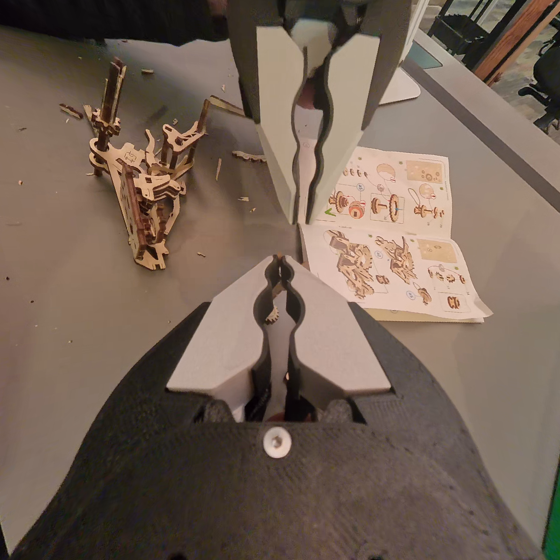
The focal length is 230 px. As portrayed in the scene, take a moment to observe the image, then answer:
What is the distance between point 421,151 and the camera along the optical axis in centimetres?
29.8

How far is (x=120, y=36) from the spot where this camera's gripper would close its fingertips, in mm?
271

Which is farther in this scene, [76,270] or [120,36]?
[120,36]

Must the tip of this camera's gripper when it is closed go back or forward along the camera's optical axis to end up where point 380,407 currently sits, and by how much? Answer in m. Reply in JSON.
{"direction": "back", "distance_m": 0.093}

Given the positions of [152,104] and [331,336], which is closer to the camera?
[331,336]

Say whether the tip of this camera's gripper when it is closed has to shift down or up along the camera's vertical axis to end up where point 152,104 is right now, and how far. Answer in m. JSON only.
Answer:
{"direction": "up", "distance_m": 0.152}

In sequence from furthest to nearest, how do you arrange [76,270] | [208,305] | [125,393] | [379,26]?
[76,270] → [379,26] → [208,305] → [125,393]

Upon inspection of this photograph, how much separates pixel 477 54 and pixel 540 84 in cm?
41.7

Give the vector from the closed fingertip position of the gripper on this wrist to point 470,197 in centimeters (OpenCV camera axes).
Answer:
(22.8, -8.4, 12.9)

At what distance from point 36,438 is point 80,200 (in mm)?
147

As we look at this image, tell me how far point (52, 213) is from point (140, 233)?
0.280 feet

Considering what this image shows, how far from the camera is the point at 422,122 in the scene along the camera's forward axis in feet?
1.08

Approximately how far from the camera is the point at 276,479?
4.4 cm

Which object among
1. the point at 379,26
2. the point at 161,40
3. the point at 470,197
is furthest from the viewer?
the point at 470,197

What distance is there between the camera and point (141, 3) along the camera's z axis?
194 millimetres

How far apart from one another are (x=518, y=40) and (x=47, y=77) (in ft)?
9.21

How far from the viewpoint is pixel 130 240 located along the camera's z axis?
150mm

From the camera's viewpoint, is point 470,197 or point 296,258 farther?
point 470,197

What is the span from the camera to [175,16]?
0.650 feet

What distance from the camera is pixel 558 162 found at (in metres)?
0.38

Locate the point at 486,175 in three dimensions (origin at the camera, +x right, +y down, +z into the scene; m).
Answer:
(0.273, -0.138, 0.310)

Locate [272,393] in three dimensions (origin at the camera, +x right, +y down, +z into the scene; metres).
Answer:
(-0.004, 0.071, 0.146)

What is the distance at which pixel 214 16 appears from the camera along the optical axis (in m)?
0.19

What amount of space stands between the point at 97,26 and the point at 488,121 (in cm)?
52.8

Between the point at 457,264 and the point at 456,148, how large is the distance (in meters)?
0.20

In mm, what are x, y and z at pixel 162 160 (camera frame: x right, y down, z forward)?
(-83, -84, 165)

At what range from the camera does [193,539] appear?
1.49 inches
